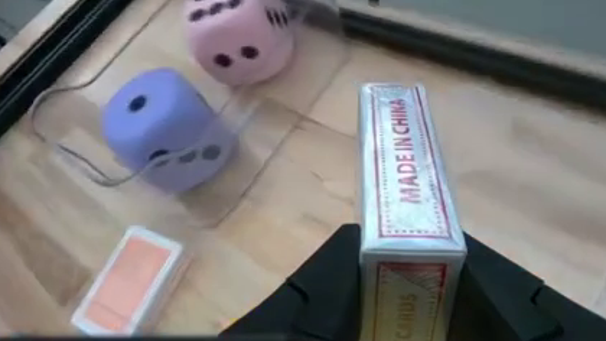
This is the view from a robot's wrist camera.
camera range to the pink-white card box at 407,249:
81 mm.
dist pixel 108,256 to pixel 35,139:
238 mm.
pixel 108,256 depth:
453 mm.
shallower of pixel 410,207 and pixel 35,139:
Pixel 410,207.
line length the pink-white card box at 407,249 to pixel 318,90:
380 mm.
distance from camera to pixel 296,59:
482 mm.
